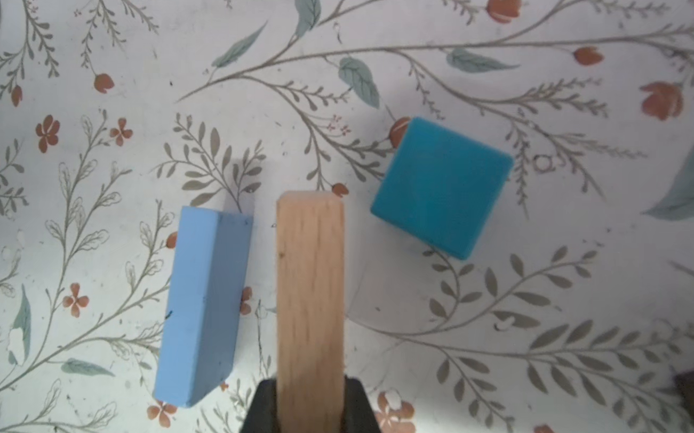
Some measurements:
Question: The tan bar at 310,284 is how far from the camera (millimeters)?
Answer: 74 mm from the camera.

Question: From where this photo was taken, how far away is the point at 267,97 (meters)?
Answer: I'd estimate 0.143 m.

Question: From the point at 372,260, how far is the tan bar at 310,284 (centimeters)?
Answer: About 6.2 cm.

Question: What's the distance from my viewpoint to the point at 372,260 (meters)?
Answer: Roughly 0.133 m.

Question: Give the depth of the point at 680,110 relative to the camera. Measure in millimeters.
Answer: Looks like 119 mm.

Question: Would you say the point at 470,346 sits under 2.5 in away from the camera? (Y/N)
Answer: N

